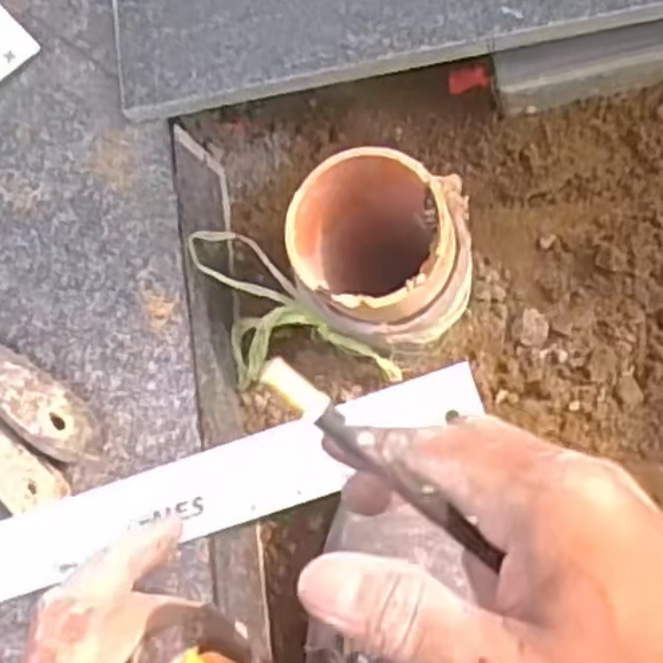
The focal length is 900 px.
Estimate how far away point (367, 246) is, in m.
0.454
